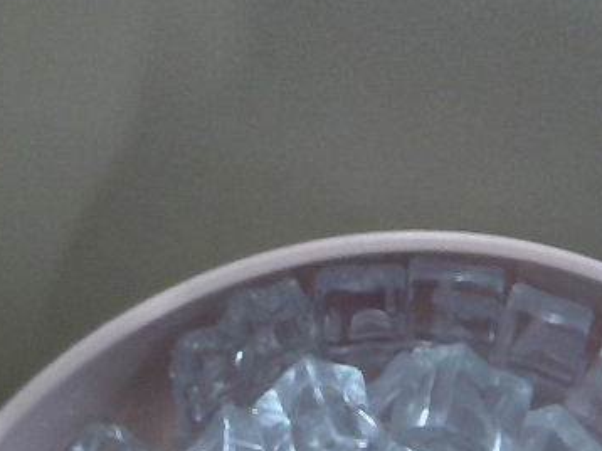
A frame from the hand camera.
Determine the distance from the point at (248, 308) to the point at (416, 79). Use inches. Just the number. 3.5
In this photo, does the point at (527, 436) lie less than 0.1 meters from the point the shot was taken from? nope
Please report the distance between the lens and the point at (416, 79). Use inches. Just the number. 9.0
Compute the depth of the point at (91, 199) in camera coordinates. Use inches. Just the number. 9.3
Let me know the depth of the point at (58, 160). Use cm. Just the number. 23.6
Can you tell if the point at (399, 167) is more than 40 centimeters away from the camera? nope
